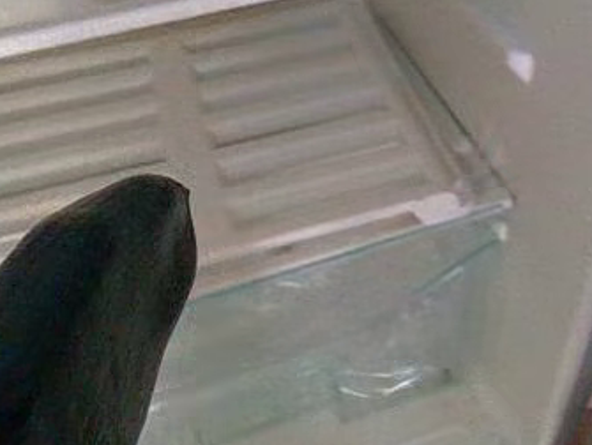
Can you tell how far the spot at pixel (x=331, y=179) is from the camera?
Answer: Approx. 408 mm
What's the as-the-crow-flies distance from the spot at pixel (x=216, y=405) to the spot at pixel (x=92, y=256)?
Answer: Approx. 472 mm
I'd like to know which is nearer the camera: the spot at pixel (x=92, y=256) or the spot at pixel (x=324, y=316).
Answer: The spot at pixel (x=92, y=256)
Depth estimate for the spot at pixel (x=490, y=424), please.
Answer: Approx. 560 mm
